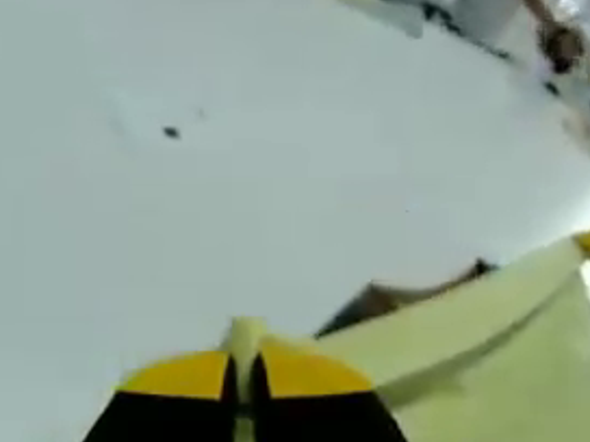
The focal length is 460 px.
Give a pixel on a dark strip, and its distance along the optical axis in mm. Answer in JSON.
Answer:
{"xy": [417, 287], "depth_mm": 305}

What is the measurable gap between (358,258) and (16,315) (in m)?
0.20

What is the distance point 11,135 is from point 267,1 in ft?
1.57

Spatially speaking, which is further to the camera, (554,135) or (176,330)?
(554,135)

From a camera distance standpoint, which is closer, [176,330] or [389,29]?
[176,330]

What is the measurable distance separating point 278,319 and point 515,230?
13.43 inches

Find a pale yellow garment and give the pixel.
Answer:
(526,382)

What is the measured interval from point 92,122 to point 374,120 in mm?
302

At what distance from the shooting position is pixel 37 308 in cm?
16.4

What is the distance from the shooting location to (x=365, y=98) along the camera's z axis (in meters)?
0.50

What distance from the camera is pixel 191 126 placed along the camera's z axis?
0.30m

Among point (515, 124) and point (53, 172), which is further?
point (515, 124)

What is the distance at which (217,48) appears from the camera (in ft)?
1.33

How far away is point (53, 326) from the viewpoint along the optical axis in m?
0.16

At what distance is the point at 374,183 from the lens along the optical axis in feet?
1.23

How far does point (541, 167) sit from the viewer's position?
2.344ft

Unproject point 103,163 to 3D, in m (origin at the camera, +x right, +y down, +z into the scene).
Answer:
(-0.105, -0.030, 0.236)

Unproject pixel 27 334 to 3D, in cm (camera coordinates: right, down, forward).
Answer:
(-10.2, 4.8, 15.5)

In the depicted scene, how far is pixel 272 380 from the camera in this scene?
0.10 metres
